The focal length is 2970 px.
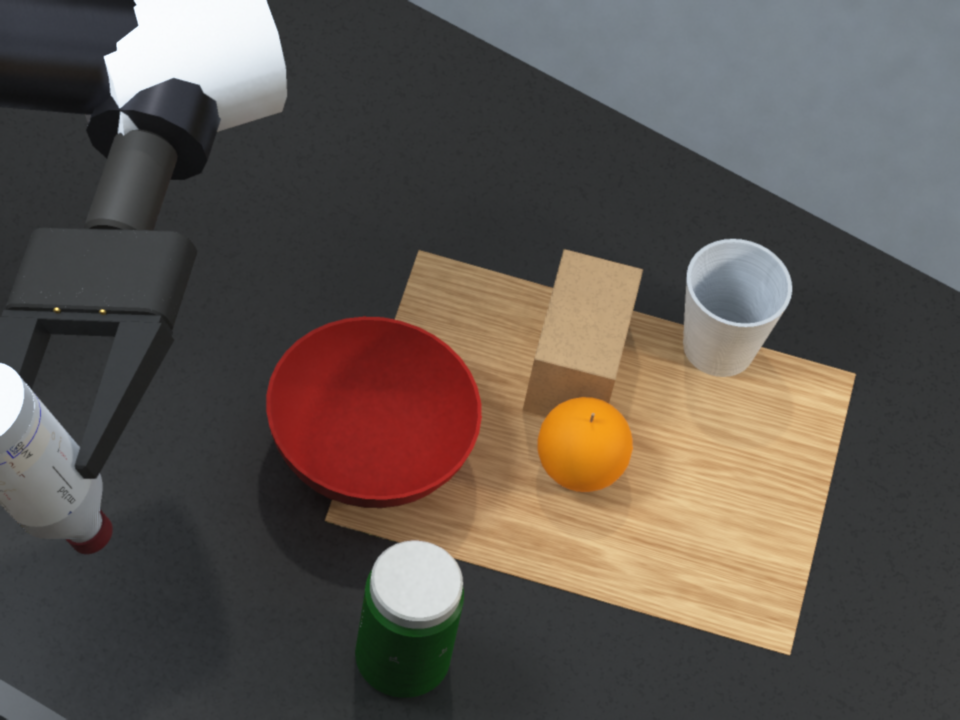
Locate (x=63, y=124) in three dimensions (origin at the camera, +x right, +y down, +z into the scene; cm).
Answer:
(-34.1, -19.3, 243.7)

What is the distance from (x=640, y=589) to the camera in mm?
2255

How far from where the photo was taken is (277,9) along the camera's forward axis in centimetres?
252.8

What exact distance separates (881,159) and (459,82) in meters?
1.19

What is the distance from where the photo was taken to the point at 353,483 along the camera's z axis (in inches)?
89.46

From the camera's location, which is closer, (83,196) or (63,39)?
(63,39)

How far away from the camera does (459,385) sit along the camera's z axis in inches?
89.95

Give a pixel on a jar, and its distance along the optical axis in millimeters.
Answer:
(409, 619), 2085 millimeters

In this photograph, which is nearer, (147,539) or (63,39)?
(63,39)

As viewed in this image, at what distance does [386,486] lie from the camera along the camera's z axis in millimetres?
2273

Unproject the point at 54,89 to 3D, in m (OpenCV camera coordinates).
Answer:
(-0.281, -0.178, 1.960)

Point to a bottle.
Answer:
[45,473]

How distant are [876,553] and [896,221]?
129.5 cm

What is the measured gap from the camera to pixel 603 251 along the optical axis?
242.7cm

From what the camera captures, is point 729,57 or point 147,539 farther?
point 729,57

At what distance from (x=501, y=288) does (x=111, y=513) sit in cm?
37.4

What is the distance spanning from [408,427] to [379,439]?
25 millimetres

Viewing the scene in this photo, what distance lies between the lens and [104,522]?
193.8cm

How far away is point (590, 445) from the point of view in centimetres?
224.6
